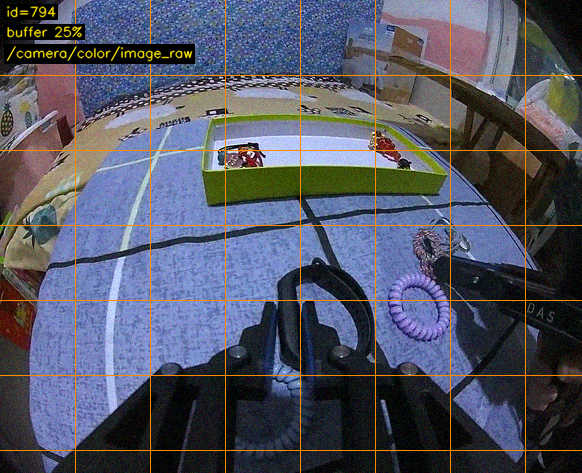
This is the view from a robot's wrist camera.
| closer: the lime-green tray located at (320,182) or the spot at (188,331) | The spot at (188,331). |
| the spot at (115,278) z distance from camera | 12.5 centimeters. |
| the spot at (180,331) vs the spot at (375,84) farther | The spot at (375,84). |
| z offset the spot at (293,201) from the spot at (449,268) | 5.9 centimeters. |
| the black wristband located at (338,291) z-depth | 13.4 centimeters. |
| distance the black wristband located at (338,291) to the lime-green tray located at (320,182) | 10.1 centimeters. |
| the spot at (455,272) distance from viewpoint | 13.0 centimeters. |
